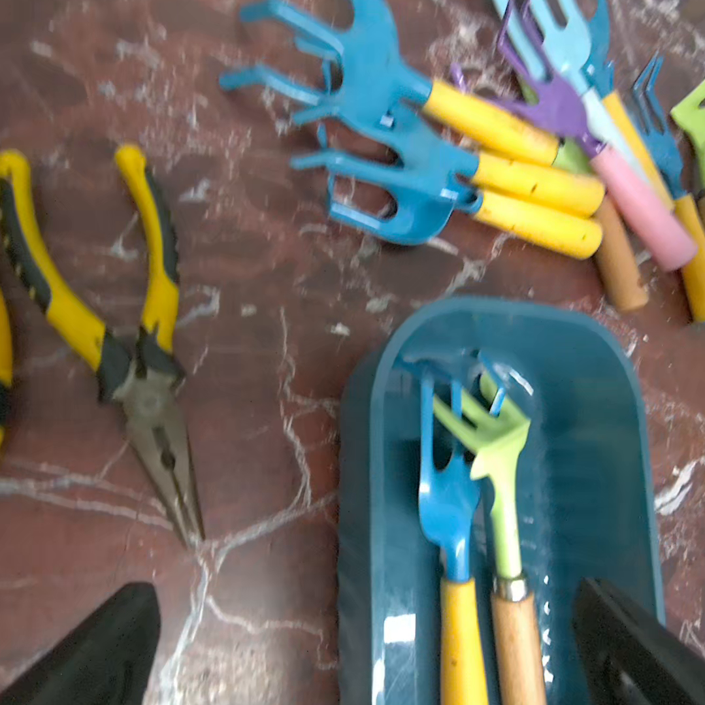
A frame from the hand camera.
how much the gripper must go left-right, up-down and front-back for touching the yellow handle at (564,232)? Roughly is fine. Don't use digits.

thirteen centimetres to the right, then two centimetres up, then twenty-three centimetres forward

Work out how far the pliers at (138,372) is from the camera's viewpoint. Roughly is fine. Don't use digits.

eighteen centimetres

Is the tool tip left of the pliers at (138,372)?

no

